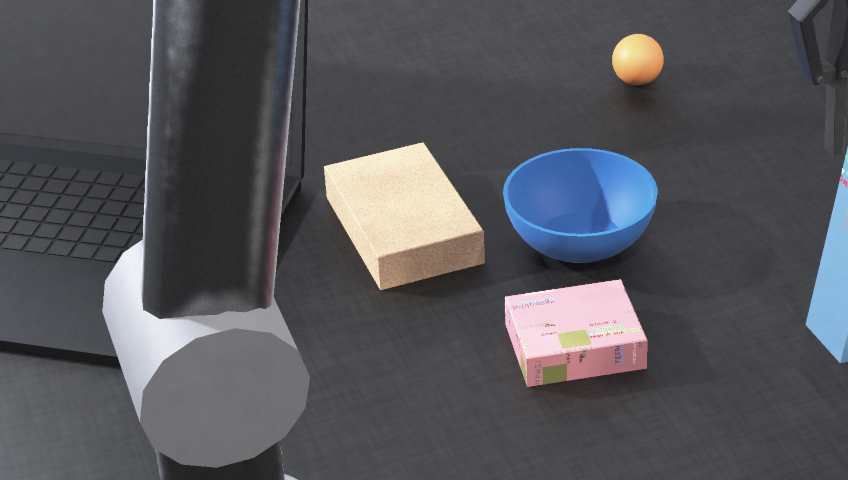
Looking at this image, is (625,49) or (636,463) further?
(625,49)

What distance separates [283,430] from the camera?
1085 millimetres

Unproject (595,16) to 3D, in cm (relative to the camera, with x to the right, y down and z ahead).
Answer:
(15.3, -20.0, 174.1)

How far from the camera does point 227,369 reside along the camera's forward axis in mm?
1048

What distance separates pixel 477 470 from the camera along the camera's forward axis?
127.3 centimetres

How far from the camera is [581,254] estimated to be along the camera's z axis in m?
1.412

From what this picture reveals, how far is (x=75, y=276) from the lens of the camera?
4.737ft

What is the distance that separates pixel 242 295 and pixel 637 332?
0.383 meters

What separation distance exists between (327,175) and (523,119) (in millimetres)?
193

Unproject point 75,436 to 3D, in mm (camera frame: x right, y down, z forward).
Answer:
(-236, 133, 1318)

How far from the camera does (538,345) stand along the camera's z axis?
1331 mm

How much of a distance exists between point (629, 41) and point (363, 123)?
232mm

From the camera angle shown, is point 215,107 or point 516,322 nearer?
point 215,107

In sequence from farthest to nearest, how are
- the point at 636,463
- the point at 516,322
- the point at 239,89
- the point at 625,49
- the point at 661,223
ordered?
the point at 625,49
the point at 661,223
the point at 516,322
the point at 636,463
the point at 239,89

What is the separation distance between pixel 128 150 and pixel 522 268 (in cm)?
34.7

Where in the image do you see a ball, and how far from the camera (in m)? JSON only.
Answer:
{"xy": [637, 59], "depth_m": 1.615}

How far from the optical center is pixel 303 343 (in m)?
1.387

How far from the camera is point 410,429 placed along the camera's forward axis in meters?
1.308
